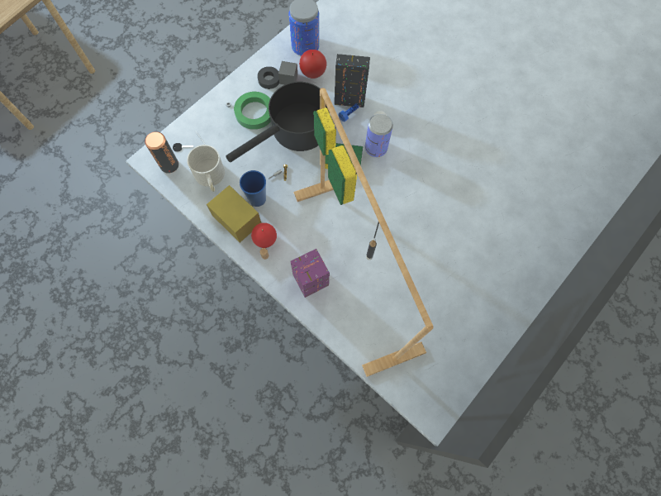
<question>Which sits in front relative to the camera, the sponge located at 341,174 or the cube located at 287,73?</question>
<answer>sponge</answer>
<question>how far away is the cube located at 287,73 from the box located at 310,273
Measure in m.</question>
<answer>0.64</answer>
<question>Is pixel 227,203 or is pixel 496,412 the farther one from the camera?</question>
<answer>pixel 227,203</answer>
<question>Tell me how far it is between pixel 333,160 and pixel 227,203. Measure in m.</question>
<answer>0.42</answer>
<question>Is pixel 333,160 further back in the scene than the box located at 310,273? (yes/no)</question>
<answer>no</answer>
